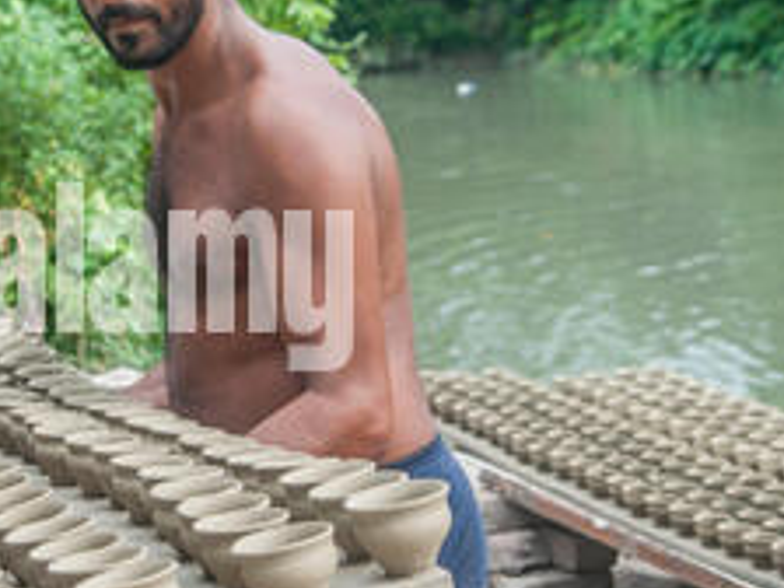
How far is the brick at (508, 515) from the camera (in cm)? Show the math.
Edges: (481, 517), (530, 517)
Physical span ≈ 18.7 cm
Span in pixels = 530 − 481 = 49 px
Focal length ≈ 1630 px
Distance from the camera = focal length × physical span ÷ span in pixels = 1630 × 18.7 ÷ 49 = 622.1 cm
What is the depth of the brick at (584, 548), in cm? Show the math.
Edges: (543, 535), (616, 562)
Physical span ≈ 29.1 cm
Span in pixels = √((616 − 543)² + (562 − 535)²) = 78 px
Distance from the camera = focal length × physical span ÷ span in pixels = 1630 × 29.1 ÷ 78 = 608.1 cm
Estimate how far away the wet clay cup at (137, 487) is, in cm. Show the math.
Edges: (155, 445), (119, 509)
Physical span ≈ 11.7 cm
Span in pixels = √((155 − 119)² + (509 − 445)²) = 73 px
Distance from the camera = focal length × physical span ÷ span in pixels = 1630 × 11.7 ÷ 73 = 261.2 cm
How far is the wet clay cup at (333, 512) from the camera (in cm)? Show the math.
Edges: (394, 469), (346, 558)
Physical span ≈ 13.9 cm
Span in pixels = √((394 − 346)² + (558 − 469)²) = 101 px
Distance from the camera = focal length × physical span ÷ span in pixels = 1630 × 13.9 ÷ 101 = 224.3 cm
